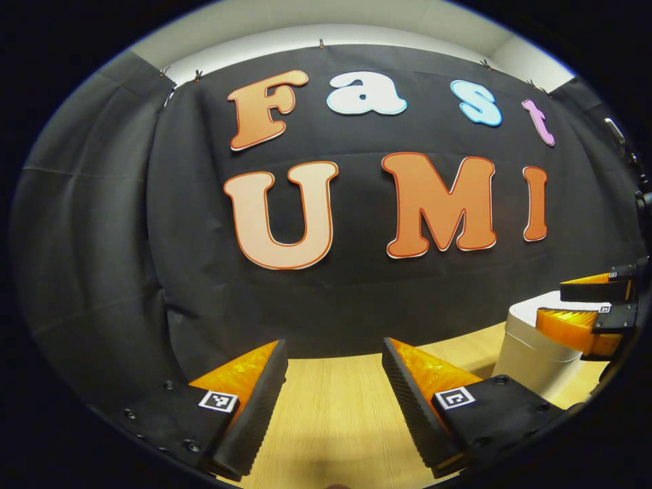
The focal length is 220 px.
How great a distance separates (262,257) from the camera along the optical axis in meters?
0.518

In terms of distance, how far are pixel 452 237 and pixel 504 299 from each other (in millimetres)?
347

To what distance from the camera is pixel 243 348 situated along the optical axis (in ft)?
1.709

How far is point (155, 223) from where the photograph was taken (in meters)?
0.447

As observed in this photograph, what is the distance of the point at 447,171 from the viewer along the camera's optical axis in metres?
0.469

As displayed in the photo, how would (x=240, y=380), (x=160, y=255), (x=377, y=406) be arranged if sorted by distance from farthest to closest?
(x=160, y=255)
(x=377, y=406)
(x=240, y=380)

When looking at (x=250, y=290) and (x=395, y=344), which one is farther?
(x=250, y=290)

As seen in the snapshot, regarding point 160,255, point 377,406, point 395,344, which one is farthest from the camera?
point 160,255

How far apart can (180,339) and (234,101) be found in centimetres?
79.1

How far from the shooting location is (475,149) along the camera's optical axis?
458 millimetres

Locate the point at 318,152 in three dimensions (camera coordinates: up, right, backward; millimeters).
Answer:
(253, -20, -484)

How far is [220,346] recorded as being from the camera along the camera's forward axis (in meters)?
0.499

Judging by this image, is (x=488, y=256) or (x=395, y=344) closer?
(x=395, y=344)

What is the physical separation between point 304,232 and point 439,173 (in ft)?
1.248

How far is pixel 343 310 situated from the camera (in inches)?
20.46

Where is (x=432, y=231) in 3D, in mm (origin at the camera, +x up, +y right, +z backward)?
(38, 261, -485)

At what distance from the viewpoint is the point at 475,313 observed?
0.519 m

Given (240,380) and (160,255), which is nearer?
(240,380)

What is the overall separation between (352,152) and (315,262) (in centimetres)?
31.5

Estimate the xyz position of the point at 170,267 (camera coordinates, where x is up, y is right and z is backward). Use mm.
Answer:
(-65, -409, -461)

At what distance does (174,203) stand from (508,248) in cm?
96.2

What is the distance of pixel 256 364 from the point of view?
0.288 feet

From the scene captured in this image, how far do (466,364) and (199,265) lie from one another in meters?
0.745
